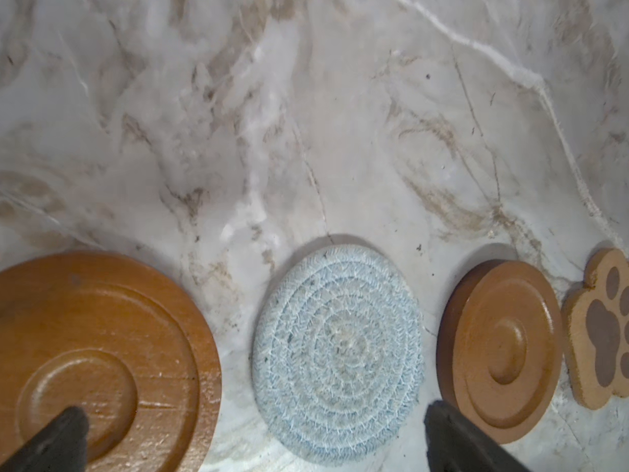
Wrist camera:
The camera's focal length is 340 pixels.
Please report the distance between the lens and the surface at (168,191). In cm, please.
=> 14.0 centimetres
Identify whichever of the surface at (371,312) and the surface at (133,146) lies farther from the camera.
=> The surface at (371,312)
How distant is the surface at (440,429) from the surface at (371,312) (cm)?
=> 10.2 centimetres
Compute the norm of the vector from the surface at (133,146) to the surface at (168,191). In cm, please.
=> 2.2 centimetres
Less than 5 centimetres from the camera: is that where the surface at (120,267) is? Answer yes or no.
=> No
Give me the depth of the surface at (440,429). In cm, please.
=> 9.2 centimetres
